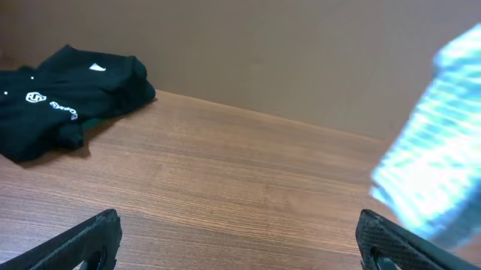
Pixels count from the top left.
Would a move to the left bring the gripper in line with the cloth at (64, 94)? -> Yes
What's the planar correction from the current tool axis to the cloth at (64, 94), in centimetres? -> 28.3 centimetres left, then 3.9 centimetres down
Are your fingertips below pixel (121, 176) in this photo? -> Yes
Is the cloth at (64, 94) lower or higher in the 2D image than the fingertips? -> Higher
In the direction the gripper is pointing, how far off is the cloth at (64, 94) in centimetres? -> 30.4 centimetres
